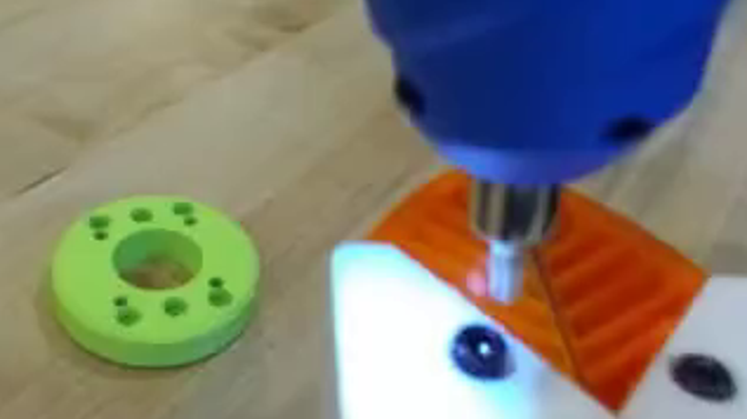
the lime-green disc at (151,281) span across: 87 millimeters
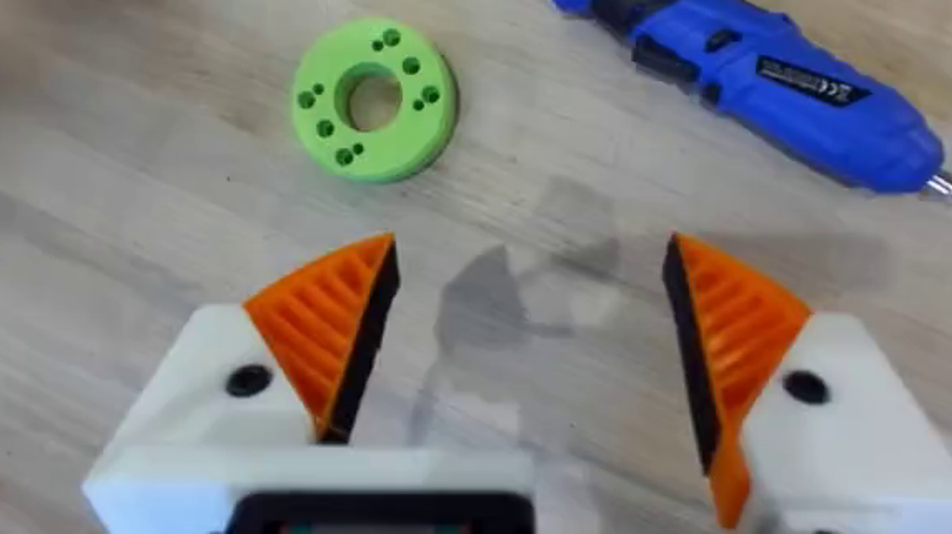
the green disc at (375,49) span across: 90 millimeters
